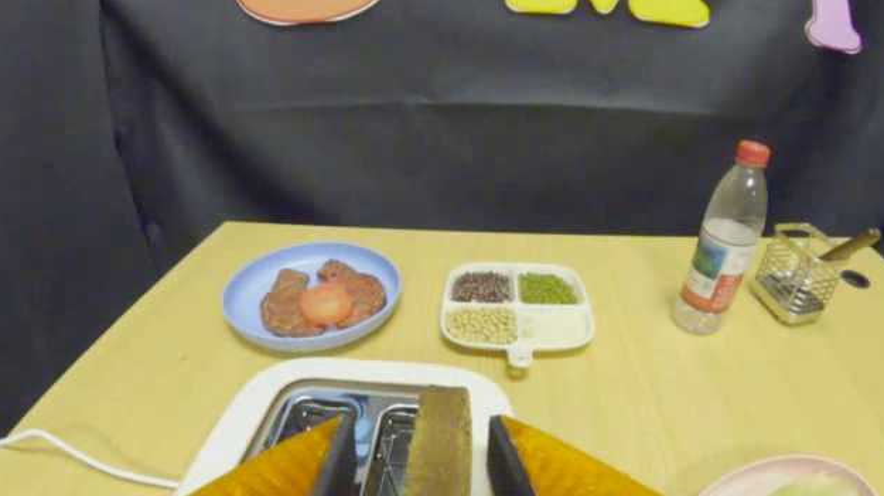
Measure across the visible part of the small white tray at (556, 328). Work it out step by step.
Actual size: about 16.7 cm
Opposite edges: (440, 315), (593, 315)
Size in the image = 593 - 440 = 153 px
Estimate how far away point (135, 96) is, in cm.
67.0
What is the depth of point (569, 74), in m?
0.675
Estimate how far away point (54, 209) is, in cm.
55.5
